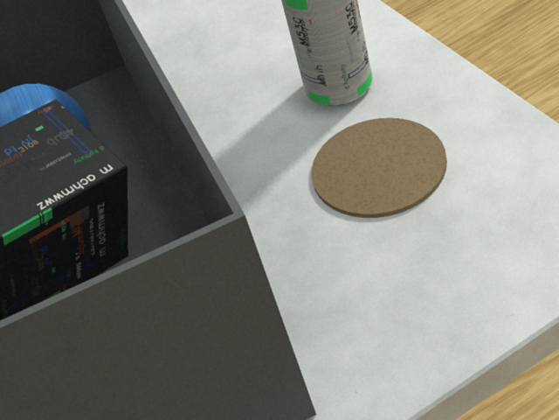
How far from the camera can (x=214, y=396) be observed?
52.2cm

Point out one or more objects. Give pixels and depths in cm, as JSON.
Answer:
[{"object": "coaster", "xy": [379, 167], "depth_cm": 68.9}]

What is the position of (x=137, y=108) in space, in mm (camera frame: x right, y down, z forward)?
(-114, -81, 797)

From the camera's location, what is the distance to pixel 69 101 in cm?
62.4

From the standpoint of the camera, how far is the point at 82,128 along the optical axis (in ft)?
1.679

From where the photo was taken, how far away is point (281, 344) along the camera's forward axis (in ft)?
1.694

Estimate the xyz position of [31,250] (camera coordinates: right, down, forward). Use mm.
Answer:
(-122, 20, 486)

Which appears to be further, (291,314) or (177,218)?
(177,218)

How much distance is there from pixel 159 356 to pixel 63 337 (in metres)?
0.054

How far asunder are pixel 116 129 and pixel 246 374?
32.3 centimetres

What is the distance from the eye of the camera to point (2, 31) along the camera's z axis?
781 mm

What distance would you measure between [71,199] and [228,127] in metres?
0.291

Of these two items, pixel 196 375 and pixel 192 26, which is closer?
pixel 196 375

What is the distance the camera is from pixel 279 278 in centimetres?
64.5

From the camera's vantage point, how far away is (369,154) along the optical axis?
2.297 ft

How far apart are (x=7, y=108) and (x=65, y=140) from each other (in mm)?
120

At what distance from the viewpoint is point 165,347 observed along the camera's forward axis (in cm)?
48.4
